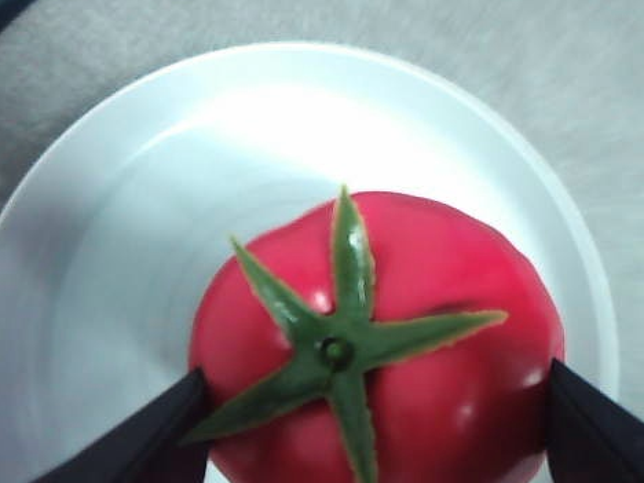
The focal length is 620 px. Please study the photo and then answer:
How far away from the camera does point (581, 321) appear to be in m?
0.195

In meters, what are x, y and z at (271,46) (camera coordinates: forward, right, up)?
(0.209, -0.017, 0.065)

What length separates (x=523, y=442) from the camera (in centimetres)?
10.0

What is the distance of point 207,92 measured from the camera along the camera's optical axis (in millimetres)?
211

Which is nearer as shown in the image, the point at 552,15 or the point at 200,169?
the point at 200,169

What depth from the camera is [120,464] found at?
89 millimetres

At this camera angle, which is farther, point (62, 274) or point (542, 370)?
point (62, 274)

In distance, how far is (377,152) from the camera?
21.6cm

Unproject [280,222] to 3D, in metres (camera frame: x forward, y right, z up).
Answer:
(0.208, -0.014, 0.006)

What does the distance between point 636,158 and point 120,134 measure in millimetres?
184

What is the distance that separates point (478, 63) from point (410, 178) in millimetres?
58

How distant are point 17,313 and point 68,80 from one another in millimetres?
83

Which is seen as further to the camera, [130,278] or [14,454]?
[130,278]

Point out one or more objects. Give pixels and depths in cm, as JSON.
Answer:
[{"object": "tomato", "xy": [377, 374], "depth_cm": 9.6}, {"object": "white plate", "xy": [94, 242], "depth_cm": 20.0}]

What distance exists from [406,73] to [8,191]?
0.135 metres

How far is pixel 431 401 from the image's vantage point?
9.4 centimetres

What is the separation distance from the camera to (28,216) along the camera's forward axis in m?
0.194

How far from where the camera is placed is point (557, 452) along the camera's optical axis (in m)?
0.103
